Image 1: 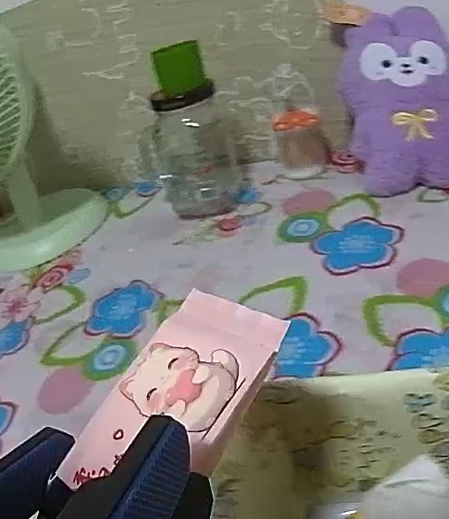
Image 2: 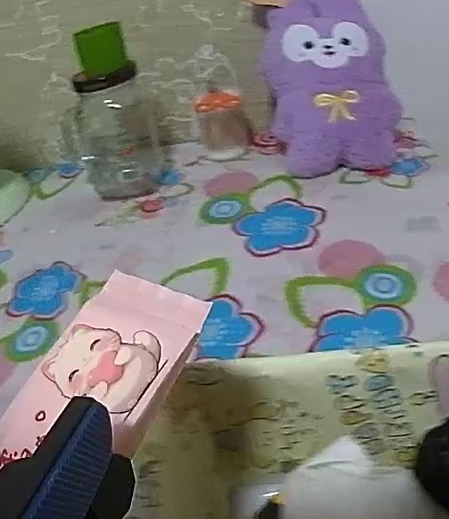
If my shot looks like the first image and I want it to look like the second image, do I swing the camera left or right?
Right

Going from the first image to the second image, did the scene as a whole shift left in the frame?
Yes

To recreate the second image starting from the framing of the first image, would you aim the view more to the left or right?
Right

